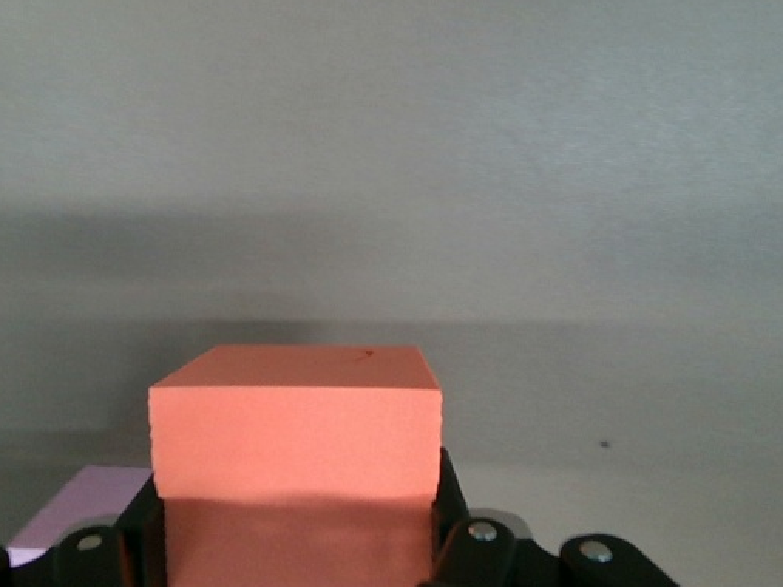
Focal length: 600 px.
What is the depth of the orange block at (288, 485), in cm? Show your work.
True size: about 6.1 cm
Endpoints: (158, 485), (436, 485)
Size in the image = 436 - 158 = 278 px
Depth = focal length * true size / size in the image = 600 * 6.1 / 278 = 13.2 cm
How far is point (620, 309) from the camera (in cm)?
24.7
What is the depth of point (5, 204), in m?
0.257
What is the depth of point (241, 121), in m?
0.247
